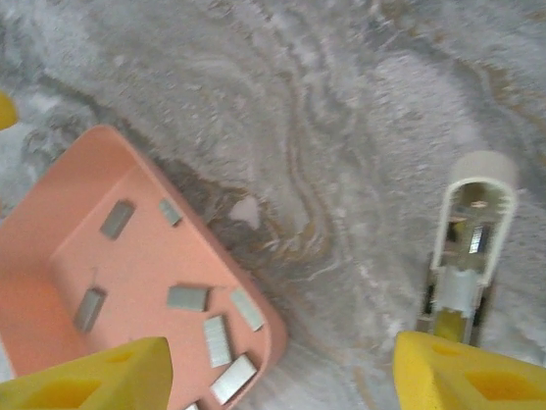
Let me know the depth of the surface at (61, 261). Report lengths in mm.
Around 275 mm.
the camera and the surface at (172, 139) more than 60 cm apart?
No.
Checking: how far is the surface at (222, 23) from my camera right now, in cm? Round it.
Around 28 cm.
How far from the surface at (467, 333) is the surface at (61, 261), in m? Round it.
Around 0.26 m.
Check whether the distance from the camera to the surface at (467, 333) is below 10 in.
Yes.
